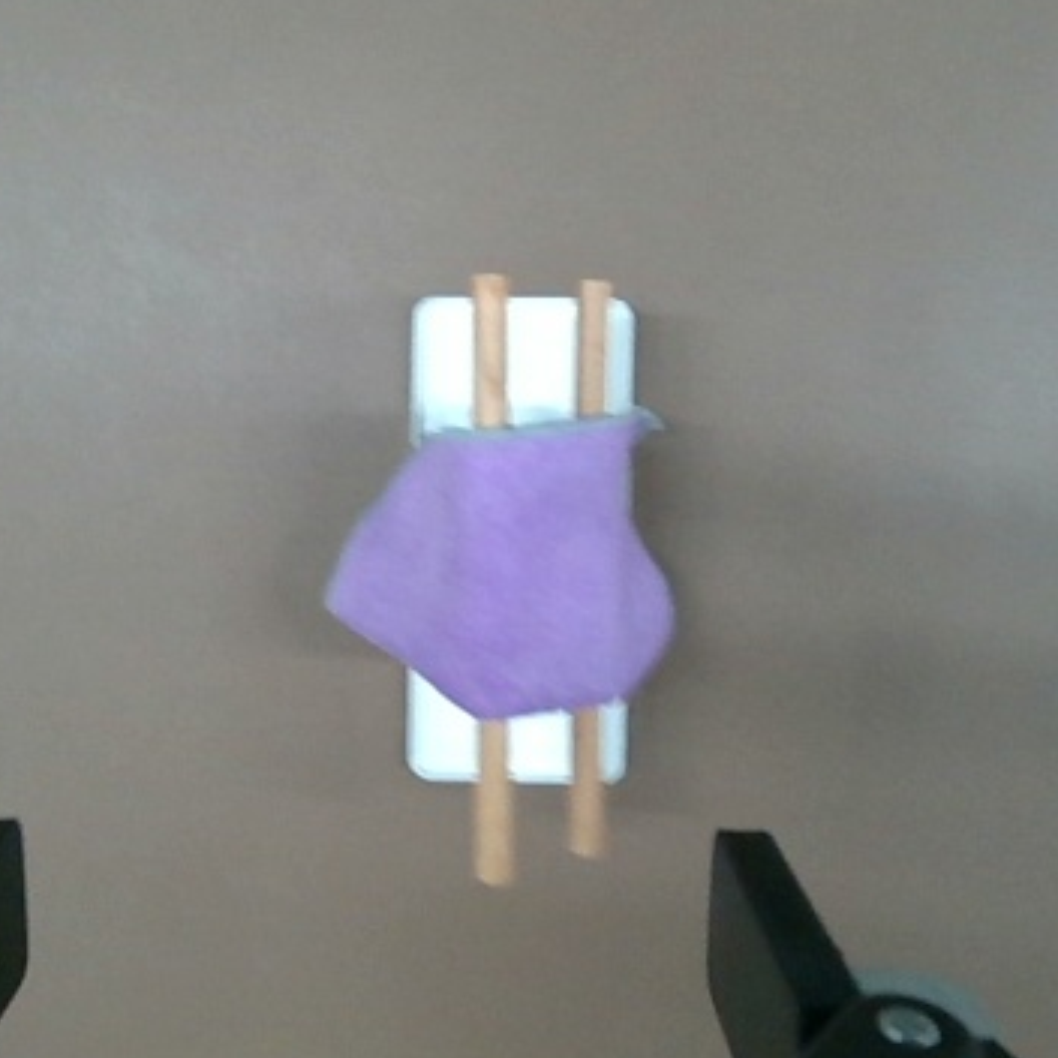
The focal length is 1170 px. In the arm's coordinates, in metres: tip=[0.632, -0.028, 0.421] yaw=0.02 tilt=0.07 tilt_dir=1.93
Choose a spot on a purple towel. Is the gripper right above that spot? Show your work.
Purple towel: pixel (500, 569)
Where the gripper would land: (438, 601)
Offset right in the picture ≈ 0.023 m
Offset up in the picture ≈ 0.013 m
Picture right, in the arm's axes = (cos(yaw), sin(yaw)) = (cos(0.02), sin(0.02)) = (1.000, 0.020)
Picture up, in the arm's axes = (-sin(yaw), cos(yaw)) = (-0.020, 1.000)
Move = offset right · picture right + offset up · picture up = 0.023 · (1.000, 0.020) + 0.013 · (-0.020, 1.000) = (0.023, 0.013) m
Goal = tip + move = (0.632, -0.028) + (0.023, 0.013) = (0.655, -0.015) m
Length of the move = √(0.023² + 0.013²) = 0.026 m
Lined up (within 0.02 m)? 0.026 ≥ 0.02, so no
